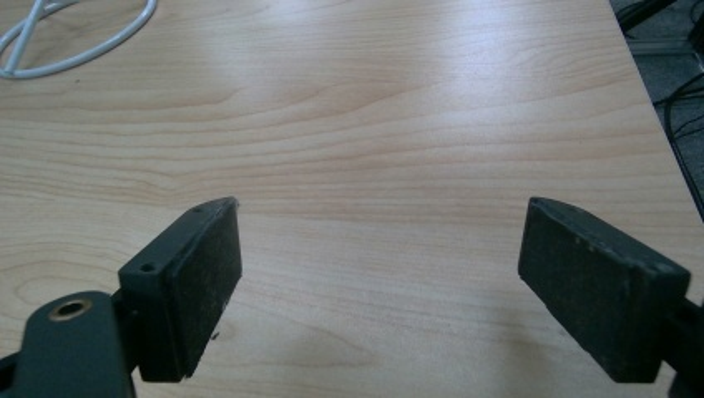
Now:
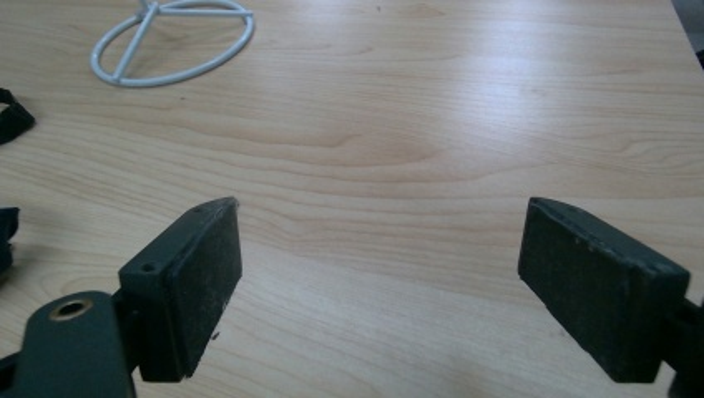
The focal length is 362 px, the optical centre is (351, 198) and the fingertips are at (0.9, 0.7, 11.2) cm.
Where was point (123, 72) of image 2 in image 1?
[17, 64]
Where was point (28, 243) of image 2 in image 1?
out of view
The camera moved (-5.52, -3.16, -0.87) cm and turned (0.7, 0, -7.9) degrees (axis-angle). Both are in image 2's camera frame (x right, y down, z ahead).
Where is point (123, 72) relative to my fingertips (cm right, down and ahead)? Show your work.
In image 1: (17, 64)
Lens distortion: small
Corrected for the turn = (17, 64) rotated by (-0.7, 0, 7.9) degrees = (40, 25)
Shift in x = 40 - 123 = -83 px
Pixels from centre = 40 - 351 = -311 px
Depth = (focal length × move right - pixels from centre × move ahead) / shift = (362 × (-5.52) - (-311) × (-0.87)) / (-83) = (-1998.24 - 270.57) / (-83) = -2268.81 / (-83) = 27.3 cm
Right of the camera ≈ -17.3 cm
Down from the camera ≈ -9.7 cm
From the fingertips = (right, down, depth) - fingertips = (-17.3, -9.7, 27.3) - (0.9, 0.7, 11.2) = (-18.2, -10.4, 16.1) cm
Between the fingers? no
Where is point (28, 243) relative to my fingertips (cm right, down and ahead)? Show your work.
In image 1: out of view, so can't triangulate
Depth by eye ≈ 19.0 cm
Right of the camera ≈ -17.1 cm
Down from the camera ≈ 2.4 cm
From the fingertips = (right, down, depth) - fingertips = (-17.1, 2.4, 19.0) - (0.9, 0.7, 11.2) = (-18.0, 1.7, 7.8) cm
Between the fingers? no
